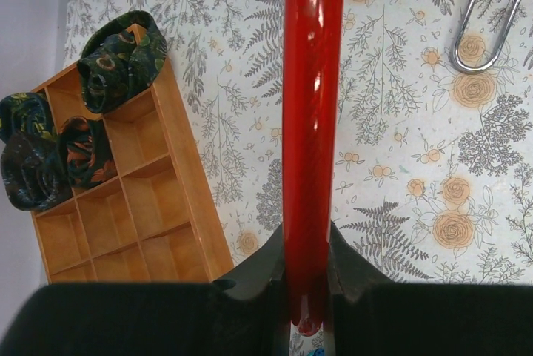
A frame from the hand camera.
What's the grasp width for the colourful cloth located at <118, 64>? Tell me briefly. Just about 0.114 m.
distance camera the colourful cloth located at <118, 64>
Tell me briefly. Looks like 0.366 m.
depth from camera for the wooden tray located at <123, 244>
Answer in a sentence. That's 0.416 m.
